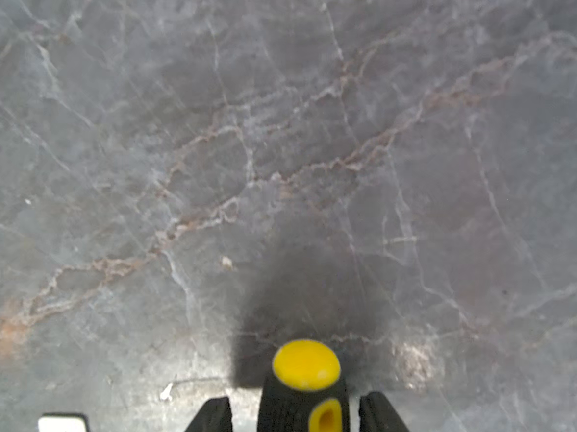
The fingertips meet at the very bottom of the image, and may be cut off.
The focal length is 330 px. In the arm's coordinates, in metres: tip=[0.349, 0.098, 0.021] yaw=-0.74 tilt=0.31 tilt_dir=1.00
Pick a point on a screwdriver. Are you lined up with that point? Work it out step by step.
Screwdriver: at (303, 425)
Where the gripper would land: (297, 423)
Gap right in the image: about 0.002 m
Gap up in the image: about 0.010 m
Image right, in the arm's axes = (cos(yaw), sin(yaw)) = (cos(-0.74), sin(-0.74)) = (0.738, -0.674)
Image up, in the arm's axes = (-sin(yaw), cos(yaw)) = (0.674, 0.738)
Move = gap right * image right + gap up * image up = 0.002 * (0.738, -0.674) + 0.010 * (0.674, 0.738) = (0.008, 0.006) m
Goal = tip + move = (0.349, 0.098) + (0.008, 0.006) = (0.357, 0.104) m
Length of the move = sqrt(0.008^2 + 0.006^2) = 0.010 m
Lined up (within 0.02 m)? 0.010 < 0.02, so yes
